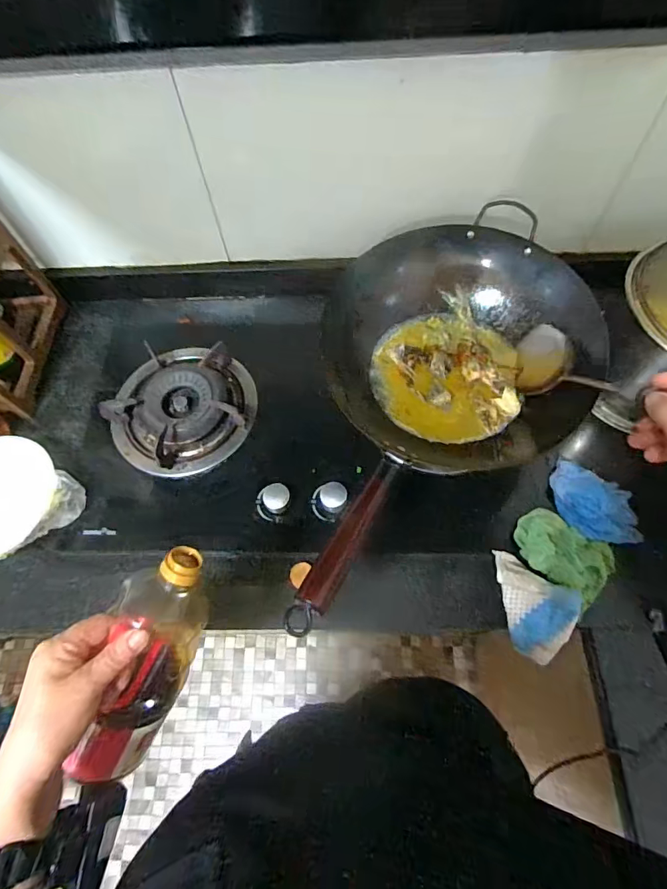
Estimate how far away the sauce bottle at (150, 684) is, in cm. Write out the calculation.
Endpoints: (182, 546), (106, 782)
Physical span ~ 22.8 cm
Span in the image = sqrt((182 - 106)**2 + (782 - 546)**2) = 248 px
Focal length ~ 460 px
Depth = focal length * physical span / span in the image = 460 * 22.8 / 248 = 42.3 cm
